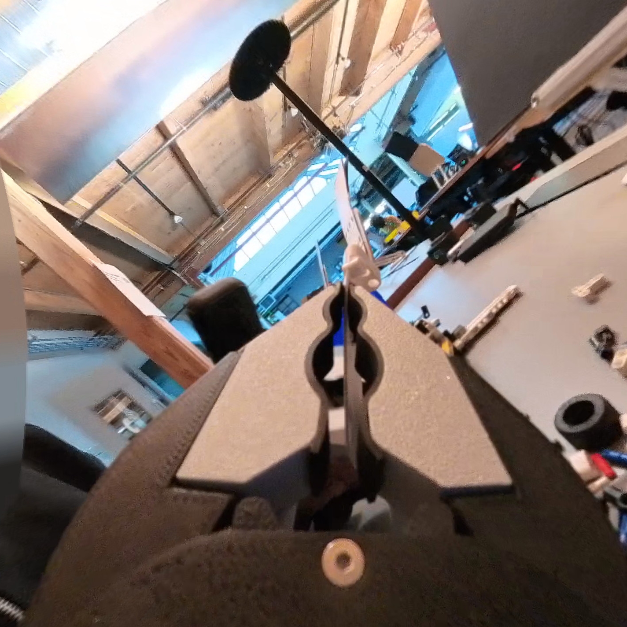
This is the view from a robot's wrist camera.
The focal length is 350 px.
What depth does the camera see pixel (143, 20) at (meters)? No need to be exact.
Around 2.40 meters.

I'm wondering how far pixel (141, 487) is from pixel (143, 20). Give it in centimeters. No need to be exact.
Around 318 centimeters.

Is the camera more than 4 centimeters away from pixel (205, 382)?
Yep.

